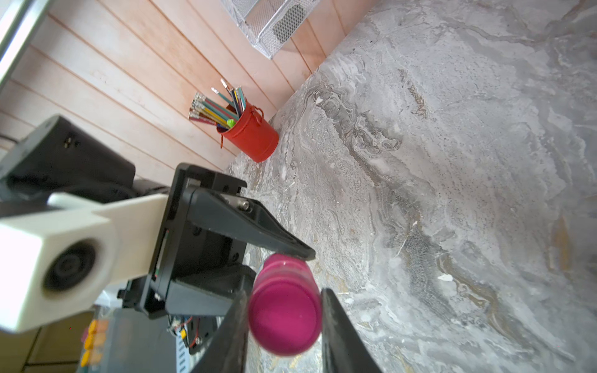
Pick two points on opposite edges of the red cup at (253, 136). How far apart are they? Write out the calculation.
Actual size ≈ 10.9 cm
Opposite edges: (238, 119), (270, 155)
Apparent size = √((270 − 238)² + (155 − 119)²) = 48 px
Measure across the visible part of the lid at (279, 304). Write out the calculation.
Actual size ≈ 3.0 cm
Opposite edges: (248, 304), (322, 304)
Apparent size = 322 − 248 = 74 px
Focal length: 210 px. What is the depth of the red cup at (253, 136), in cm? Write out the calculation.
Distance = focal length × actual size ÷ apparent size = 210 × 10.9 ÷ 48 = 47.7 cm
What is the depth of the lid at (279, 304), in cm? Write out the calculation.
Distance = focal length × actual size ÷ apparent size = 210 × 3.0 ÷ 74 = 8.5 cm
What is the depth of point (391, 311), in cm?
24.3
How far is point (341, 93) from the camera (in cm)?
45.5
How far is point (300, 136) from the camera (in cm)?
47.5
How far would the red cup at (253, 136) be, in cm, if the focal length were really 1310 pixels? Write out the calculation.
Distance = focal length × actual size ÷ apparent size = 1310 × 10.9 ÷ 48 = 297.5 cm
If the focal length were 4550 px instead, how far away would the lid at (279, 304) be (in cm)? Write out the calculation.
Distance = focal length × actual size ÷ apparent size = 4550 × 3.0 ÷ 74 = 184.5 cm
